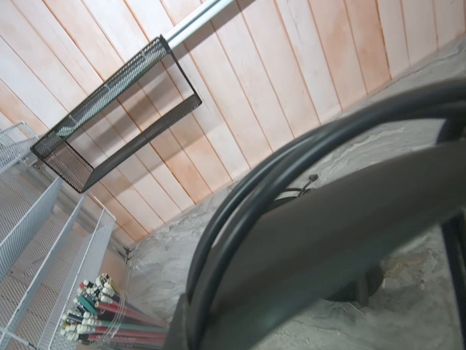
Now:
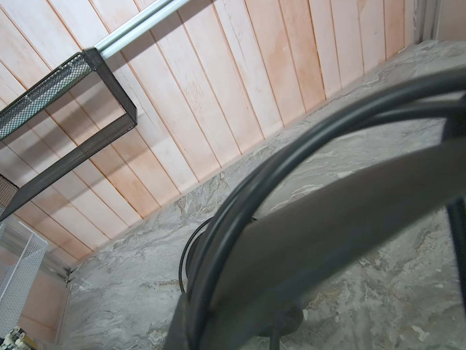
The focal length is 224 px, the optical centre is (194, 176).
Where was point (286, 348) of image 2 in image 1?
[362, 314]
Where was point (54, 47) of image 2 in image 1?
[128, 42]
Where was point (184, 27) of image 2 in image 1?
[242, 15]
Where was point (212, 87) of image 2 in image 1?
[267, 72]
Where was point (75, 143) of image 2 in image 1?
[140, 129]
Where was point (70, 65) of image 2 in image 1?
[143, 54]
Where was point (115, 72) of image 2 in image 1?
[178, 61]
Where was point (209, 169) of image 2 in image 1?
[261, 155]
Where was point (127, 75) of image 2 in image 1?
[188, 64]
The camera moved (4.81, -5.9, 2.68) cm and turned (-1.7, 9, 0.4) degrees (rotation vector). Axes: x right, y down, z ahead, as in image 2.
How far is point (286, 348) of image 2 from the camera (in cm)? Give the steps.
In image 1: (362, 314)
Lens distortion: small, but non-square pixels can throw off triangulation
Estimated depth ≈ 30.1 cm
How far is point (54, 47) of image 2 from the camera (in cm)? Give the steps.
In image 1: (128, 42)
Lens distortion: small, but non-square pixels can throw off triangulation
Estimated depth ≈ 45.1 cm
